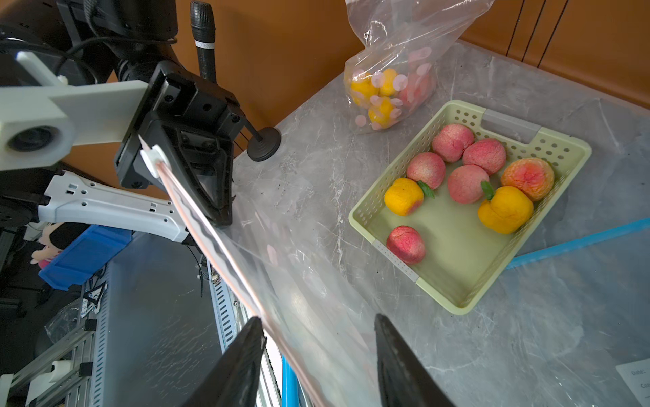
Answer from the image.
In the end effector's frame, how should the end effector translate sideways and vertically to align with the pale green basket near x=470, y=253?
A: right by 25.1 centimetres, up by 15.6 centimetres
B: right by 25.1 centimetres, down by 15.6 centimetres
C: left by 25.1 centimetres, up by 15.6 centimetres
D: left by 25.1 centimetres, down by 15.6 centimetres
B
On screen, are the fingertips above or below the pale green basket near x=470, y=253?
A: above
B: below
B
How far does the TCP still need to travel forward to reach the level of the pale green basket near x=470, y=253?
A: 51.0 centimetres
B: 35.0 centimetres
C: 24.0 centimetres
C
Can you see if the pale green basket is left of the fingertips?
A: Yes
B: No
B
